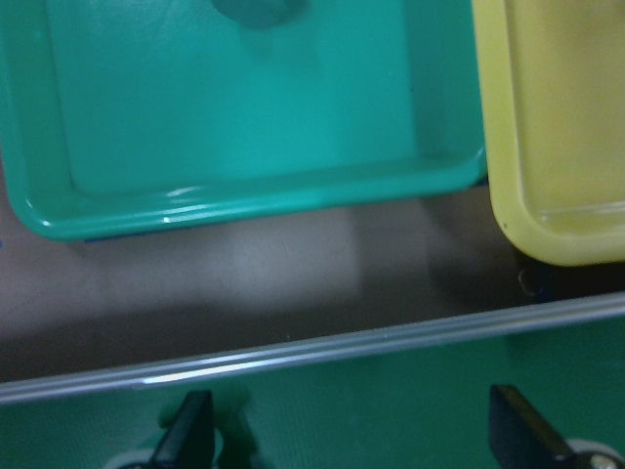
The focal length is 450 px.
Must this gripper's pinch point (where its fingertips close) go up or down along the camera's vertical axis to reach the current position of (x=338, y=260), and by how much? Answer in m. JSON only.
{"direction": "up", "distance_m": 0.043}

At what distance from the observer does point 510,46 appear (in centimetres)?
23.4

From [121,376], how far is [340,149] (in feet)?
0.50

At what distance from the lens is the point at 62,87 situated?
0.826 feet

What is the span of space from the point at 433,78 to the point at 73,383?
0.746 feet

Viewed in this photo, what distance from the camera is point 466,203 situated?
0.800ft

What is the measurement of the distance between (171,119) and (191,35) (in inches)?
1.82

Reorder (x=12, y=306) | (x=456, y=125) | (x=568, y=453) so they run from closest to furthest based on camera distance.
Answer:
(x=568, y=453), (x=456, y=125), (x=12, y=306)

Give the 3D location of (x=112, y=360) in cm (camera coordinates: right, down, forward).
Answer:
(-11.8, 7.4, 26.6)

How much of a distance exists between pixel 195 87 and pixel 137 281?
0.375 feet

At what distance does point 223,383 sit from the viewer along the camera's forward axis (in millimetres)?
190

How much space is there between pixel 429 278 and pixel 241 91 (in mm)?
144

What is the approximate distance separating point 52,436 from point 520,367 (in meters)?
0.20

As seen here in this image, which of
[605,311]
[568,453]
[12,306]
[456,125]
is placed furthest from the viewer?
[12,306]

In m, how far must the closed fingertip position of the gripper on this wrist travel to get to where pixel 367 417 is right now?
0.03

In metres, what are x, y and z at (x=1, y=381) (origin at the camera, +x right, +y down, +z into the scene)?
(-0.189, 0.089, 0.272)

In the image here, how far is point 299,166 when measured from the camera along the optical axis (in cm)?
24.7

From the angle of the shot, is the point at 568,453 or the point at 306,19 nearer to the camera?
the point at 568,453

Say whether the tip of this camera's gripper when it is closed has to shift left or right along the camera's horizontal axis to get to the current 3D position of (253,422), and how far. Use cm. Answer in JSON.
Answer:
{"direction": "left", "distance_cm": 3.7}

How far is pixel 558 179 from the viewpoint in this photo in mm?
238

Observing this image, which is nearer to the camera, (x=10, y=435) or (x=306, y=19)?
(x=10, y=435)

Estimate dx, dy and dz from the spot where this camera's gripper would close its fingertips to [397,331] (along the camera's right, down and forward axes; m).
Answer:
(0.024, -0.016, 0.036)

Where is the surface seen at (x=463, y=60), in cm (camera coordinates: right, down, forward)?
(7.4, -8.7, 22.7)

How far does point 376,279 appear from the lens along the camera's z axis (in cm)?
25.1

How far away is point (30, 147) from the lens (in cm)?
23.9

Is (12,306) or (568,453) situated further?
(12,306)

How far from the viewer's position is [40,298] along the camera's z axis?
266 mm
